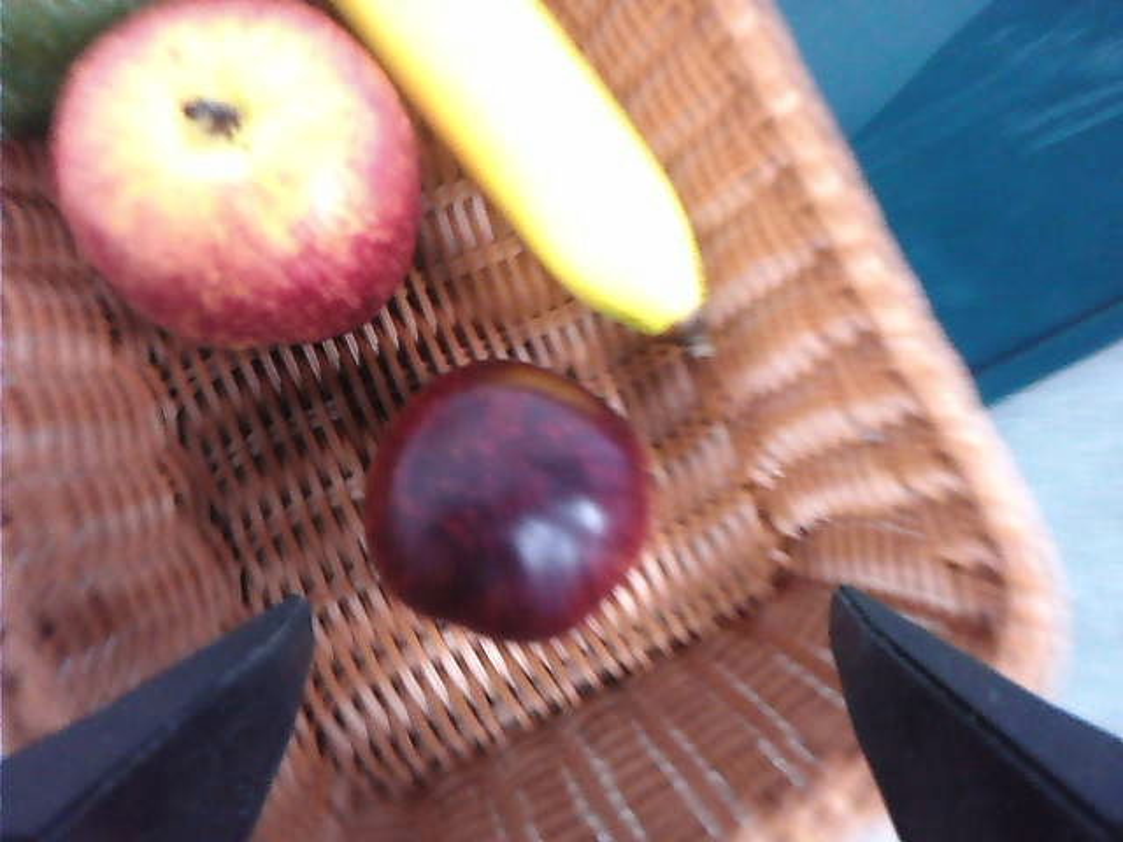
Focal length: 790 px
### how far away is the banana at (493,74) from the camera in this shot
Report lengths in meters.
0.183

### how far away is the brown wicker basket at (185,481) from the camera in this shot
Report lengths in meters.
0.196

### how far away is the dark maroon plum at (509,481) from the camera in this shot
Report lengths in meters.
0.152

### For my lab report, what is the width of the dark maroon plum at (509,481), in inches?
2.3

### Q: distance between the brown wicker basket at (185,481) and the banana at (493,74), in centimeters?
12.2

